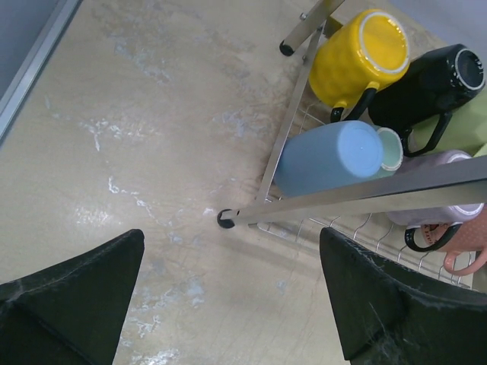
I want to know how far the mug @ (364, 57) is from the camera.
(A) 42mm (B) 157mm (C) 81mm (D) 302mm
(D) 302mm

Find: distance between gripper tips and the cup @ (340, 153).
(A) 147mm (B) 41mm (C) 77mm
(A) 147mm

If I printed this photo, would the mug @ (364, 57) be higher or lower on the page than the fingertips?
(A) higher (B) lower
(A) higher

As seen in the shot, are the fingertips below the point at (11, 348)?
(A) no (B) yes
(A) no

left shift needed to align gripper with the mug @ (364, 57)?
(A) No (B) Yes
(A) No

